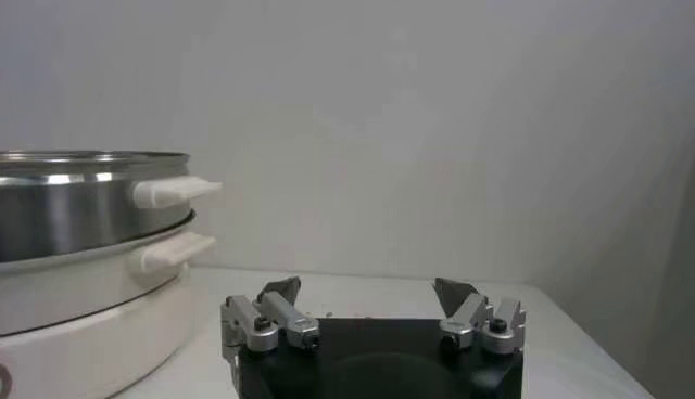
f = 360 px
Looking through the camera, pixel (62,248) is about 10.8 in away.
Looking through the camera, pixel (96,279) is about 11.8 in away.
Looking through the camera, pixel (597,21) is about 20.9 in away.
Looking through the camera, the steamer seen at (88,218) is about 11.2 in away.
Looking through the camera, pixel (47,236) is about 10.5 in away.
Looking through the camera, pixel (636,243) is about 22.7 in away.
